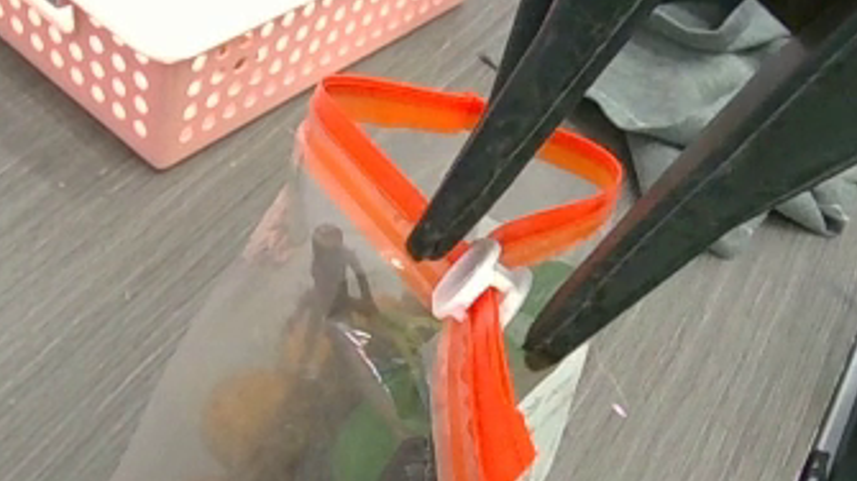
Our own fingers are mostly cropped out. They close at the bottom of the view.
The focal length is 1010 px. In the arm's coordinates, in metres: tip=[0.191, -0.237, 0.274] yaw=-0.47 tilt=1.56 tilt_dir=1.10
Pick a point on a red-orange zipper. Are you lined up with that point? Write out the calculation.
Red-orange zipper: at (482, 415)
Where the gripper would land if lowered straight down: (437, 461)
Error right in the picture ≈ -0.002 m
Error up in the picture ≈ -0.010 m, ignoring height (the point only appears above the landing spot because of the viewpoint)
Picture right, in the arm's axes = (cos(yaw), sin(yaw)) = (cos(-0.47), sin(-0.47)) = (0.892, -0.453)
Picture up, in the arm's axes = (-sin(yaw), cos(yaw)) = (0.453, 0.892)
Move = error right × picture right + error up × picture up = -0.002 × (0.892, -0.453) + (-0.010) × (0.453, 0.892) = (-0.006, -0.008) m
Goal = tip + move = (0.191, -0.237) + (-0.006, -0.008) = (0.185, -0.245) m
Distance to move = √((-0.006)² + (-0.008)²) = 0.010 m
Lined up (within 0.02 m)? 0.010 < 0.02, so yes
